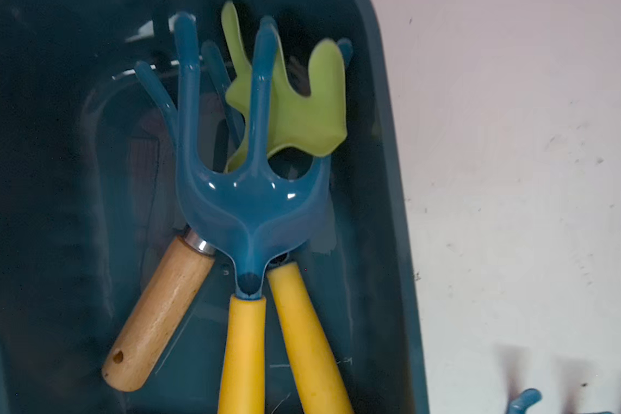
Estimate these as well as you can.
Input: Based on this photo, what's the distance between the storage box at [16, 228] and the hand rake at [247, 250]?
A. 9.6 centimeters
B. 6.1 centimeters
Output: A
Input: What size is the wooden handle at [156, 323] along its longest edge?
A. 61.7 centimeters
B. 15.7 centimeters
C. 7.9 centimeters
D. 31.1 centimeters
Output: C
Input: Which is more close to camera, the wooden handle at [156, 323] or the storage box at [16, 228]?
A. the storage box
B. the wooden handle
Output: A
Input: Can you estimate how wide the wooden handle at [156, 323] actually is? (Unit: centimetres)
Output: 2.4 centimeters
